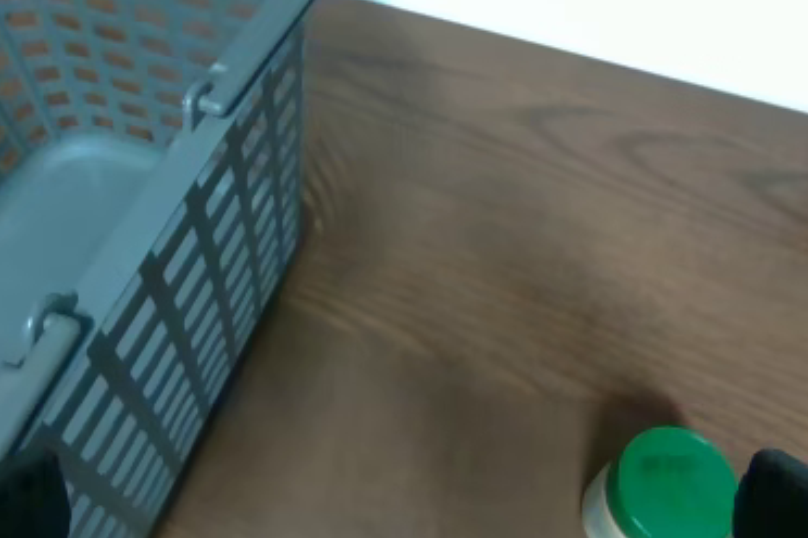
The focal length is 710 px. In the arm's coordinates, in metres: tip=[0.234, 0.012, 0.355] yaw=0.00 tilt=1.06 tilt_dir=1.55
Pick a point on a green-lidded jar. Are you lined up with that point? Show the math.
Green-lidded jar: pixel (659, 497)
Spot straight below the gripper: below the picture
Gap right in the picture ≈ 0.152 m
Gap up in the picture ≈ 0.072 m
Picture right, in the arm's axes = (cos(yaw), sin(yaw)) = (cos(0.00), sin(0.00)) = (1.000, 0.000)
Picture up, in the arm's axes = (-sin(yaw), cos(yaw)) = (0.000, 1.000)
Move = gap right × picture right + gap up × picture up = 0.152 × (1.000, 0.000) + 0.072 × (0.000, 1.000) = (0.152, 0.072) m
Goal = tip + move = (0.234, 0.012) + (0.152, 0.072) = (0.386, 0.084) m
Length of the move = √(0.152² + 0.072²) = 0.168 m
Lined up (within 0.02 m)? 0.168 ≥ 0.02, so no
